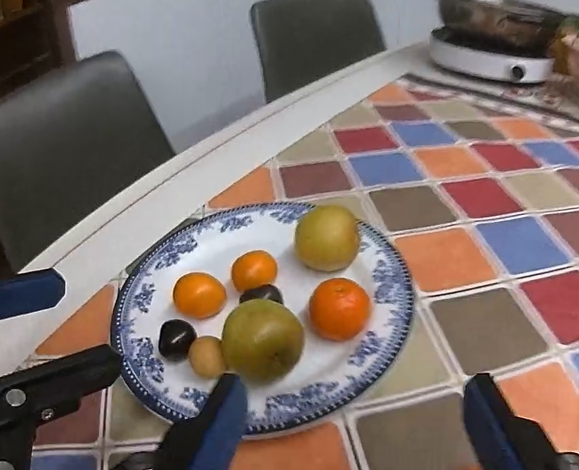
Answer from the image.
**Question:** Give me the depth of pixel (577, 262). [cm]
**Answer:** About 29.3 centimetres.

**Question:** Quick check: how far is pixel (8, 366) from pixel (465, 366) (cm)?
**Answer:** About 34.5 centimetres.

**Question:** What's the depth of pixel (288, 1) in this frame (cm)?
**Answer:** About 82.6 centimetres.

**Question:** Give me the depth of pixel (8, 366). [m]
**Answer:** About 0.274 metres.

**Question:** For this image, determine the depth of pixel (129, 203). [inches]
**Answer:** About 17.2 inches.

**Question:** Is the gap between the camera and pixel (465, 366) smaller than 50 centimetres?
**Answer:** Yep.

